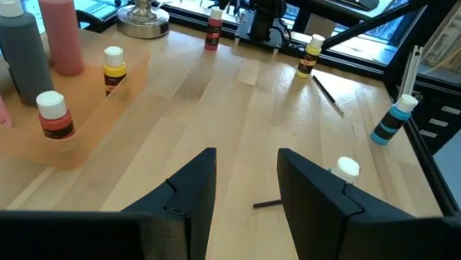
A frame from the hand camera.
Along where the gripper points, the separation between its tips and the orange tray at pixel (x=20, y=140) is 0.190 m.
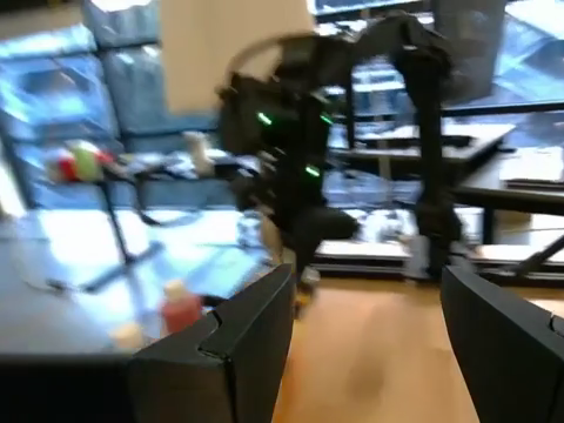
Along where the gripper points, the separation between its tips and the pink bottle at pixel (x=181, y=307) is 0.303 m.
